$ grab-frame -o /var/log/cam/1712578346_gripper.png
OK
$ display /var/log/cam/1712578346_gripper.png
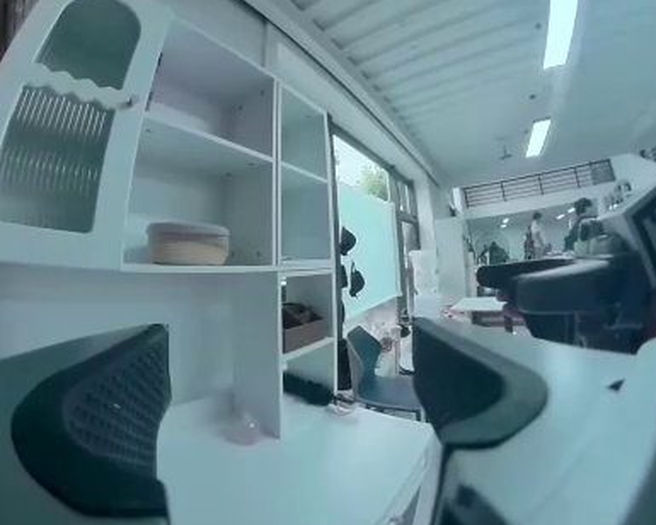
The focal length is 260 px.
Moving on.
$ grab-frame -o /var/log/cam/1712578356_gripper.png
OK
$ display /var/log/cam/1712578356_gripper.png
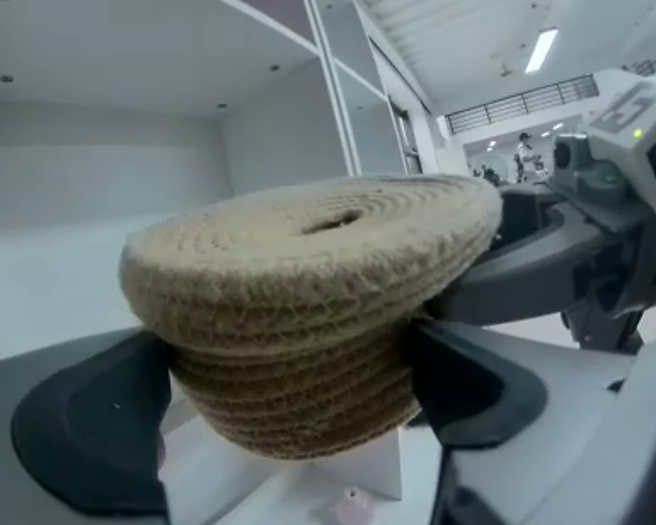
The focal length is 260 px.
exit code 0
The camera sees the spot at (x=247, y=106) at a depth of 36.3 centimeters.
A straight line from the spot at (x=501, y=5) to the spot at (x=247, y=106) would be 317.2 centimeters long.
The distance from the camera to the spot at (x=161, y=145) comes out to 32.1 centimeters.
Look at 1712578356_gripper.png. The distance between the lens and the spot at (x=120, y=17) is 11.4 centimeters.
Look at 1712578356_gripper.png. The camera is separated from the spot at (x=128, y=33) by 13.6 centimeters.
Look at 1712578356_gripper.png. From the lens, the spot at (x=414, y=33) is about 196.1 centimeters away.
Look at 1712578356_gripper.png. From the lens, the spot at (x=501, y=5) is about 153.2 centimeters away.
